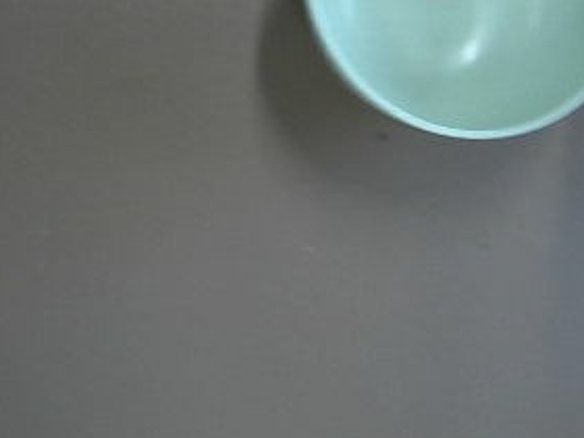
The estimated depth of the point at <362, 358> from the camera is 41.6 centimeters.
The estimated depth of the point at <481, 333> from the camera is 42.7 centimeters.
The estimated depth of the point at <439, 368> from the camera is 42.3 centimeters.
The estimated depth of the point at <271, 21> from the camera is 40.8 centimeters.
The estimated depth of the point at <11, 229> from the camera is 38.6 centimeters.
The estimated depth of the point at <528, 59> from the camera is 40.4 centimeters.
